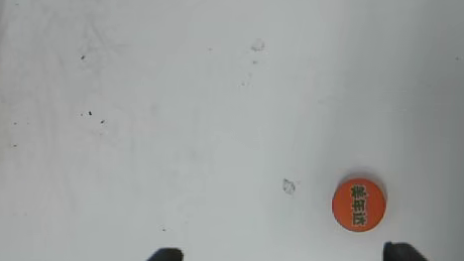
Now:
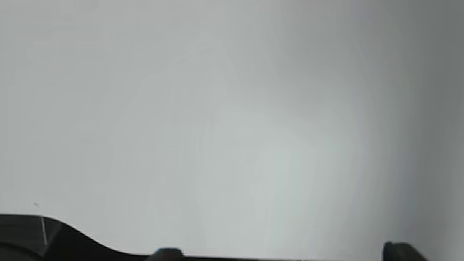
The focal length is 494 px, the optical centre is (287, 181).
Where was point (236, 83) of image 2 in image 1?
out of view
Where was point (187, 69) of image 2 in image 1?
out of view
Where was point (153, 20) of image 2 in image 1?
[207, 248]
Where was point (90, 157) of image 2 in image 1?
out of view
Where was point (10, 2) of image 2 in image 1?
[83, 217]
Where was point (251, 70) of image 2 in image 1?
out of view
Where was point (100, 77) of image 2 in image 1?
out of view
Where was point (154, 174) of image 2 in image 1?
out of view
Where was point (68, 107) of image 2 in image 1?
out of view
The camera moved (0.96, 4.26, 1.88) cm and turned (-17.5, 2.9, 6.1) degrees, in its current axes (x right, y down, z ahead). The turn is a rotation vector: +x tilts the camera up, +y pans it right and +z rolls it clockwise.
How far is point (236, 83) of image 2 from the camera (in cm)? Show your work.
In image 1: out of view, so can't triangulate
Depth ≈ 27.1 cm
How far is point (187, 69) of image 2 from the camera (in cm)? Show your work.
In image 1: out of view, so can't triangulate
Depth ≈ 27.1 cm
